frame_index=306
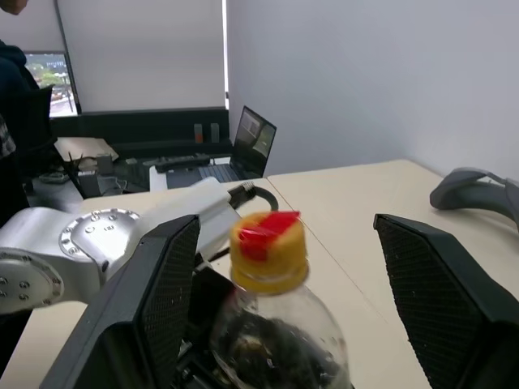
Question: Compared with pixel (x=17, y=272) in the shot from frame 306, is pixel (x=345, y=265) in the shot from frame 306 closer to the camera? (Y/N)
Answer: N.

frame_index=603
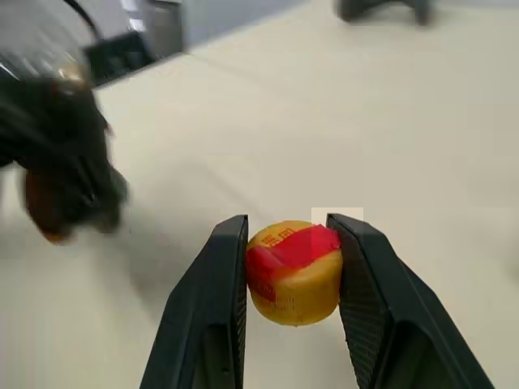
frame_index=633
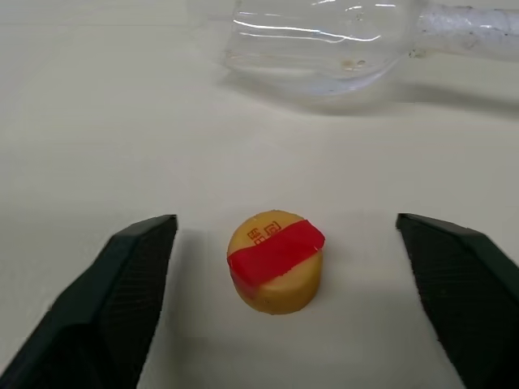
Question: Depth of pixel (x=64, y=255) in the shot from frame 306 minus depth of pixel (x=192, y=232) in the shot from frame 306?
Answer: Roughly 10.7 centimetres farther from the camera.

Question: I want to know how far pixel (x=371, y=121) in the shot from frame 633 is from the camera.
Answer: Looks like 15.0 centimetres.

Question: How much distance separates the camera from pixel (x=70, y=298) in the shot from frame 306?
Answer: Around 21.8 centimetres.

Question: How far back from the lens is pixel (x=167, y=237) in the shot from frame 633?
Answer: Maybe 8.6 centimetres.

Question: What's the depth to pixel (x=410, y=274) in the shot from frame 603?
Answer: It's roughly 6.6 centimetres from the lens.

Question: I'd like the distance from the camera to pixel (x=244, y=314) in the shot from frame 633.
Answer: It's about 9.7 centimetres away.

